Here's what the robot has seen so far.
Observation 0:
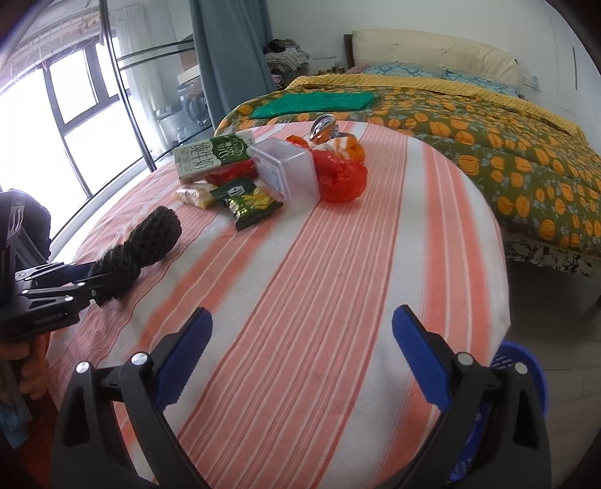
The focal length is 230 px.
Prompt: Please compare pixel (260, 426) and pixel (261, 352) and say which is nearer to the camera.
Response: pixel (260, 426)

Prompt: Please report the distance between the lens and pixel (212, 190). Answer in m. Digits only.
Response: 0.257

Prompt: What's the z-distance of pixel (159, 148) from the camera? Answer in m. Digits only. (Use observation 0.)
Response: 2.461

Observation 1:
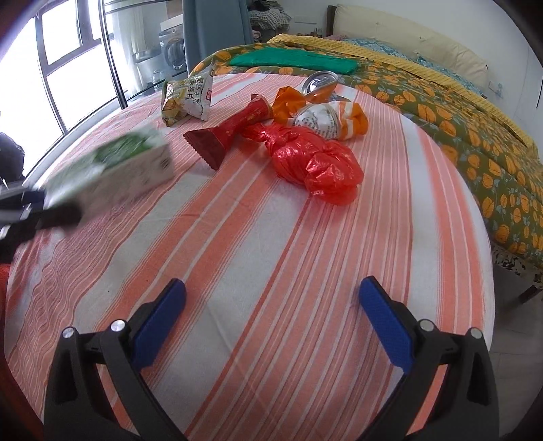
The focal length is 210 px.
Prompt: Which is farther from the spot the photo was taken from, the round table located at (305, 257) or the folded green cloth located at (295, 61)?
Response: folded green cloth

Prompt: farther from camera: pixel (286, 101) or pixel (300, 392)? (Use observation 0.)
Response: pixel (286, 101)

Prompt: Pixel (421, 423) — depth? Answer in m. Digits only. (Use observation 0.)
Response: 0.084

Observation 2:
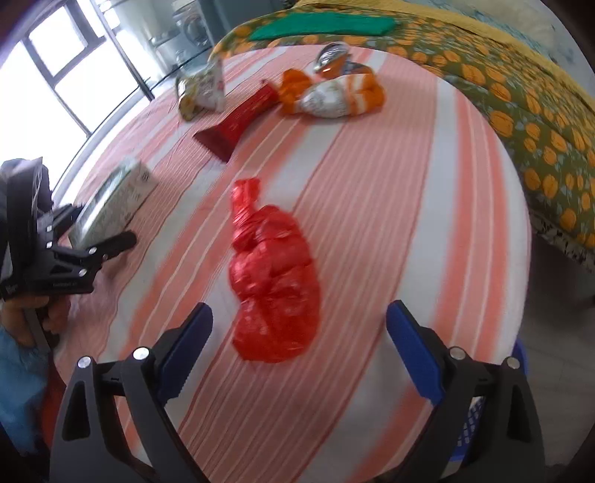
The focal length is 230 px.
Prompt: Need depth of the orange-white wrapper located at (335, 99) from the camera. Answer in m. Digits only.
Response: 0.180

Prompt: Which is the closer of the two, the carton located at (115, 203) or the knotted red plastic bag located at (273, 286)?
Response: knotted red plastic bag

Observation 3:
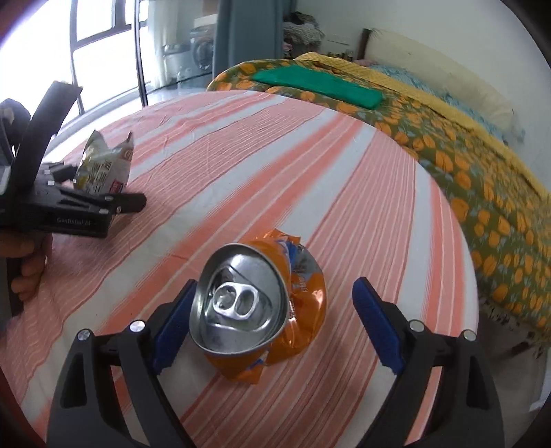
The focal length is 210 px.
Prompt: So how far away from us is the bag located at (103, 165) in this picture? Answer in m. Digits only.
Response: 0.134

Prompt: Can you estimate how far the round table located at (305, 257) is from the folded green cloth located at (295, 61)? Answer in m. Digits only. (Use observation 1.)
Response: 0.568

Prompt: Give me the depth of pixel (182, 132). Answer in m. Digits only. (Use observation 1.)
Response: 0.224

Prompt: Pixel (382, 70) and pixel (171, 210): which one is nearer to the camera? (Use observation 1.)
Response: pixel (171, 210)

